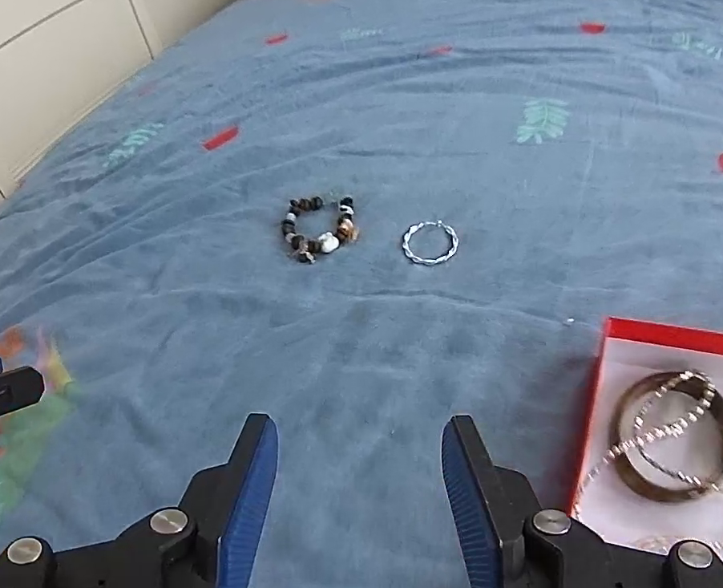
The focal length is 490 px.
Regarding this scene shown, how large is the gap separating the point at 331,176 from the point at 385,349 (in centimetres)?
19.8

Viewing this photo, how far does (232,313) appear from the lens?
0.348 metres

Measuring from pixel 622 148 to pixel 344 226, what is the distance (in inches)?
10.47

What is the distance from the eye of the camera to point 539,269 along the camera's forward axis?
0.313 meters

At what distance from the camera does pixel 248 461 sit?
3.77 inches

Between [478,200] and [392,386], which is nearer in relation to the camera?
[392,386]

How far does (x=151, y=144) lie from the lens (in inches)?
23.14

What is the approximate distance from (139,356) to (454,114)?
0.372 metres

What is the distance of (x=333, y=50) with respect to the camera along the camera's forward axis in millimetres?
684

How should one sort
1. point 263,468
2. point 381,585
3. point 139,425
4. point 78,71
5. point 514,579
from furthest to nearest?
1. point 78,71
2. point 139,425
3. point 381,585
4. point 263,468
5. point 514,579

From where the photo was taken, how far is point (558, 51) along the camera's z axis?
1.837 ft

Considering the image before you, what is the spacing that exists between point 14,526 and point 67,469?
2.64 inches

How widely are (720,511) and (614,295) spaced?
5.92 inches

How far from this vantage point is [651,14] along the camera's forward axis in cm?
65.4

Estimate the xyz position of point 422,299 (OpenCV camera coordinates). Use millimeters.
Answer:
(39, 4, 315)

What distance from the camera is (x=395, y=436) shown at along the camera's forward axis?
10.06 inches

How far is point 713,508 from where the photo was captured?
18.6 cm

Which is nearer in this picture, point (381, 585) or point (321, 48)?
point (381, 585)

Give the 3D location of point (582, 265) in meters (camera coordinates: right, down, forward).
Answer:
(0.147, -0.019, 0.307)

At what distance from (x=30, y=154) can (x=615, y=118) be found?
4.300ft

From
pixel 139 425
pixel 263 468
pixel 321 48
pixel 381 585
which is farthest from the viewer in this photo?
pixel 321 48

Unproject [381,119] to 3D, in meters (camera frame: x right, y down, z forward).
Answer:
(0.020, -0.180, 0.490)
